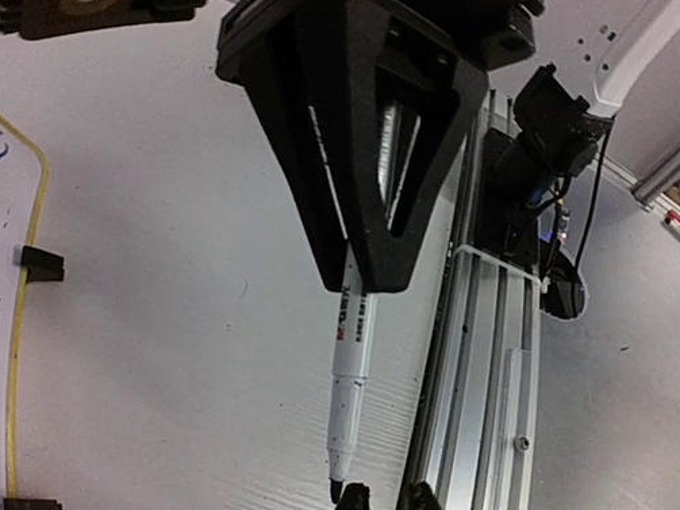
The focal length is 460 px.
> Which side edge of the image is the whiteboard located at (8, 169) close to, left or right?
left
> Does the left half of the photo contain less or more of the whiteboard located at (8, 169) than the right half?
more
